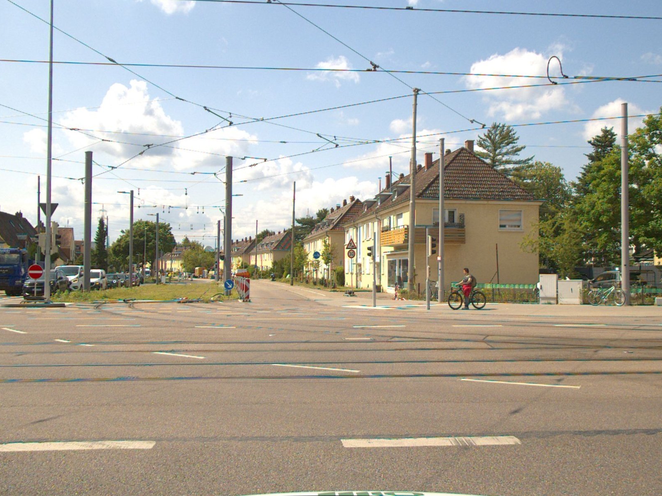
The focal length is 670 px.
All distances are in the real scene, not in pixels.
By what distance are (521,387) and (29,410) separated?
5.63 metres

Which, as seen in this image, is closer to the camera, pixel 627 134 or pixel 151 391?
pixel 151 391

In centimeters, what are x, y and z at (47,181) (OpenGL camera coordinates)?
(-1296, 291, -3066)

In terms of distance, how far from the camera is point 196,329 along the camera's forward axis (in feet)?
53.7

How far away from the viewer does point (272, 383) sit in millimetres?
8592

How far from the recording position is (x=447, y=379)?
8.88 metres

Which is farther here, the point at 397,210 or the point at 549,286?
the point at 397,210

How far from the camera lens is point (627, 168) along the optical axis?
30.8 m

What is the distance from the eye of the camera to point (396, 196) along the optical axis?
54.3 meters

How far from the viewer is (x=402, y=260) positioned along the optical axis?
48.5m

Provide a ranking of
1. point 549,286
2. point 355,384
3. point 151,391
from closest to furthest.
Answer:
point 151,391, point 355,384, point 549,286

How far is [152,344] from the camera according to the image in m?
13.1

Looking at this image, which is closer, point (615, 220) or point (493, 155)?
point (615, 220)

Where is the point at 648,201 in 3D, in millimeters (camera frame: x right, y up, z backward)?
(17330, 2399, -36335)

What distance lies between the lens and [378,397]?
753 cm

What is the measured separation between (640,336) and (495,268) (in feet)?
103

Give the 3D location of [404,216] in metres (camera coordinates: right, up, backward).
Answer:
(5.29, 2.17, -47.80)

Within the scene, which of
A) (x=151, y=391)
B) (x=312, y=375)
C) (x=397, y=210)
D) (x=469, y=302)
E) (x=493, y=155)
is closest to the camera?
(x=151, y=391)

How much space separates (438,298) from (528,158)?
46.0 metres

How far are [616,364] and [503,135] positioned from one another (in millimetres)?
67569

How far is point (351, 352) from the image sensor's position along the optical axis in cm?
1183

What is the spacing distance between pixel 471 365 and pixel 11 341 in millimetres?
9283

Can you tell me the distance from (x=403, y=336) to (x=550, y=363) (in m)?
4.78
